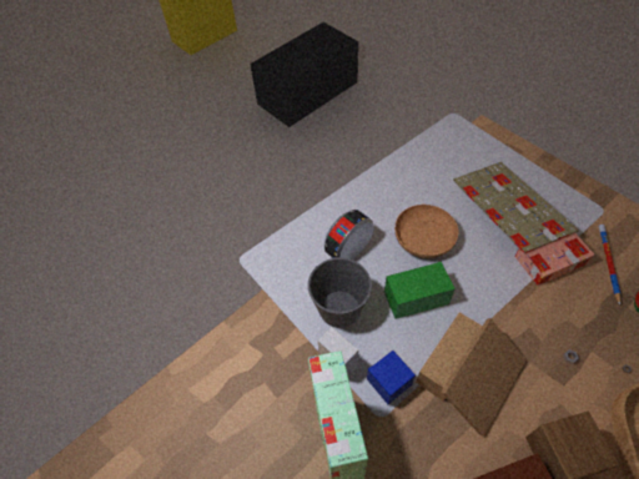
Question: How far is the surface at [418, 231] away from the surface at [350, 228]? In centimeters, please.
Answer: 14.7 centimeters

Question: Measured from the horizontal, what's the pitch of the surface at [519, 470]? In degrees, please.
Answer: 0°

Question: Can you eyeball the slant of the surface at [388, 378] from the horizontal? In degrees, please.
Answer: 1°

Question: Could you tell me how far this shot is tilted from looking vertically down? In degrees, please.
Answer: 35°

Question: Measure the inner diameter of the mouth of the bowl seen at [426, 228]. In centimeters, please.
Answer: 9.8 centimeters

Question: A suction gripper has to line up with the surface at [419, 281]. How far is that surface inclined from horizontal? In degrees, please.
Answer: 0°

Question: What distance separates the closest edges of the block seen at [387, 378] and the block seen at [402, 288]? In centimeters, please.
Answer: 6.5 centimeters

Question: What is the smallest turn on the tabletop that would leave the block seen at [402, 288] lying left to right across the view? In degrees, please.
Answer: 15°

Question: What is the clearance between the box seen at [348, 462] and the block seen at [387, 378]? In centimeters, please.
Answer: 4.2 centimeters

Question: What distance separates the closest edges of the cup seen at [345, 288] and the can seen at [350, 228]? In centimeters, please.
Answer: 2.5 centimeters

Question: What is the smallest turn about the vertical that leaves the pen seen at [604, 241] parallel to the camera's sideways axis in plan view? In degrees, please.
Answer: 82°

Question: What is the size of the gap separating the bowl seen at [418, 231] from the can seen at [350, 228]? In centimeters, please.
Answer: 3.6 centimeters

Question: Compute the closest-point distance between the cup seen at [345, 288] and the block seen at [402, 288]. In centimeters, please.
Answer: 3.3 centimeters

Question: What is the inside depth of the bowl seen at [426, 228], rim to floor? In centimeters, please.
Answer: 2.2 centimeters

